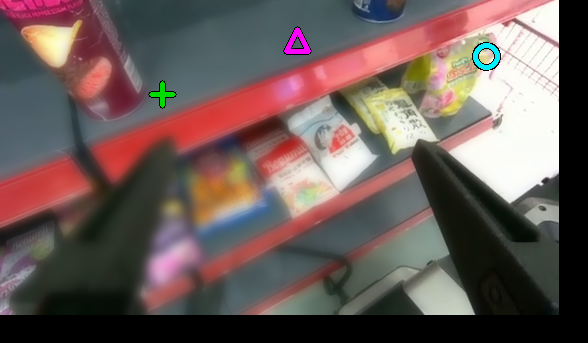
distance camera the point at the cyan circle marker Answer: 744 mm
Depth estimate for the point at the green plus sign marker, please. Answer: 316 mm
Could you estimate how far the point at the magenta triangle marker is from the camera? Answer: 363 mm
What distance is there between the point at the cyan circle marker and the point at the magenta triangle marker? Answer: 618 mm
